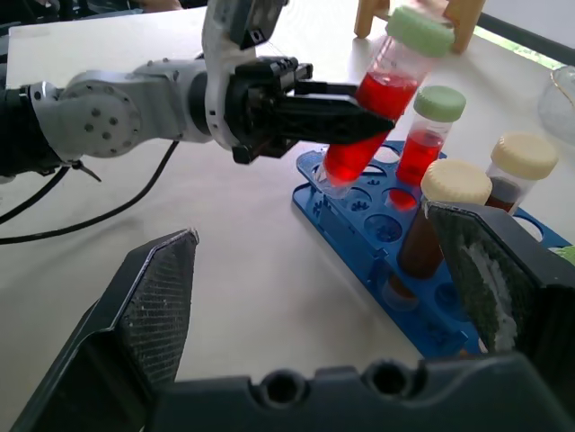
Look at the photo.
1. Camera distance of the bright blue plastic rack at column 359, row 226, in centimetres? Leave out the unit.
26.5
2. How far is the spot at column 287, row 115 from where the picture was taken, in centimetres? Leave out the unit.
22.1
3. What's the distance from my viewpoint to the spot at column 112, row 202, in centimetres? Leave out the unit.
30.8
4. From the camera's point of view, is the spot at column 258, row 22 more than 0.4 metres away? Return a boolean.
false
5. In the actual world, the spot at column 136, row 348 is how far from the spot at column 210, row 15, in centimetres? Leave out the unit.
19.9
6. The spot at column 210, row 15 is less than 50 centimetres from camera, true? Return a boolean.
true
